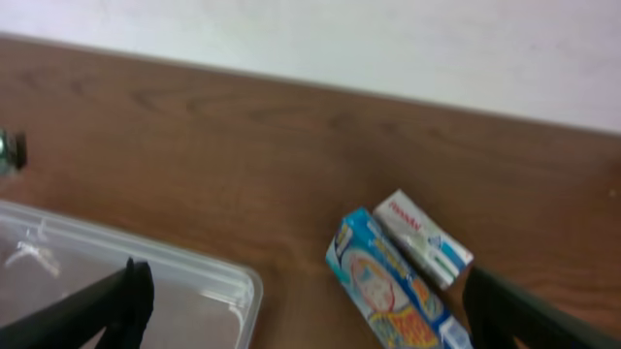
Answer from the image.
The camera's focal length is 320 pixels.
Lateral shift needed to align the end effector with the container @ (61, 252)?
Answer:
28.8 centimetres left.
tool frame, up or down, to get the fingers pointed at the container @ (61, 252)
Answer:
Down.
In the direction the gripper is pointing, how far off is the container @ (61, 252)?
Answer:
21.8 centimetres.
